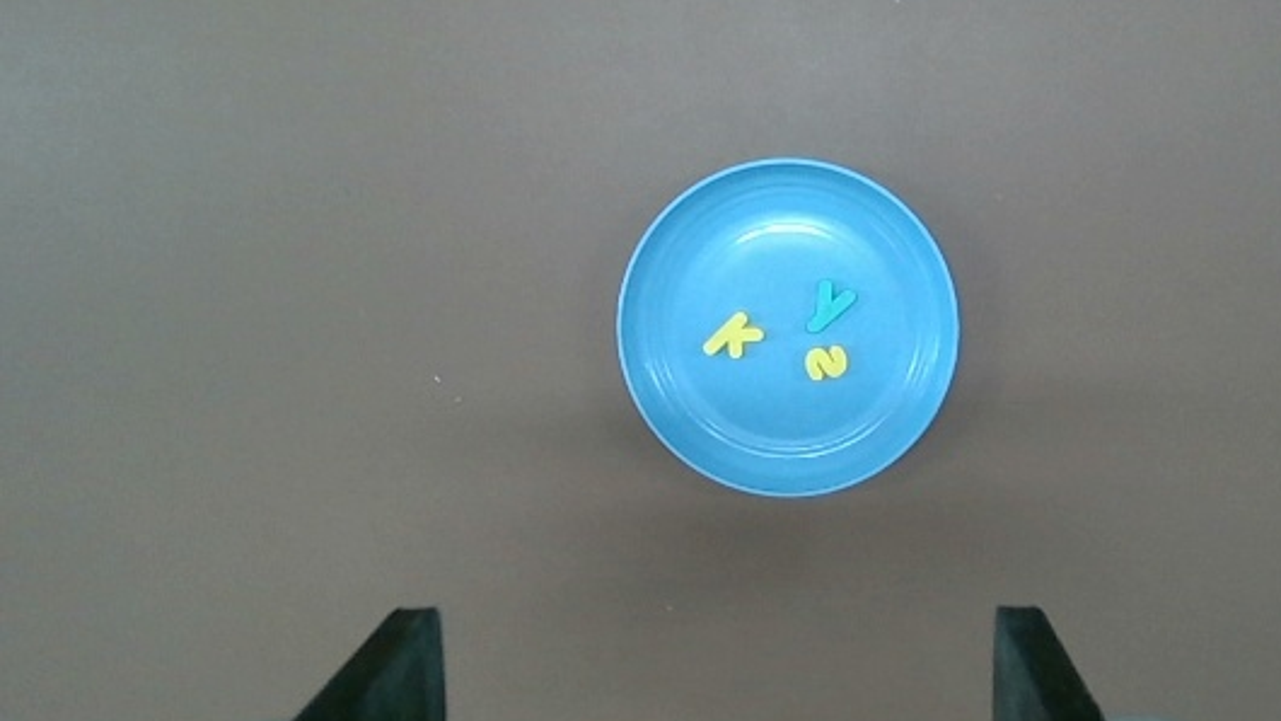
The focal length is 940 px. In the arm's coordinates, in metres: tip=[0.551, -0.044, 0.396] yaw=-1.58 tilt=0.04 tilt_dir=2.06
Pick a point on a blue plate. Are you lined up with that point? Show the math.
Blue plate: at (786, 306)
Going straight down, the gripper lands at: (790, 306)
Offset right in the picture ≈ -0.002 m
Offset up in the picture ≈ 0.000 m
Picture right, in the arm's axes = (cos(yaw), sin(yaw)) = (cos(-1.58), sin(-1.58)) = (-0.009, -1.000)
Picture up, in the arm's axes = (-sin(yaw), cos(yaw)) = (1.000, -0.009)
Move = offset right × picture right + offset up × picture up = -0.002 × (-0.009, -1.000) + 0.000 × (1.000, -0.009) = (0.000, 0.002) m
Goal = tip + move = (0.551, -0.044) + (0.000, 0.002) = (0.551, -0.042) m
Length of the move = √(0.000² + 0.002²) = 0.002 m
Lined up (within 0.02 m)? 0.002 < 0.02, so yes
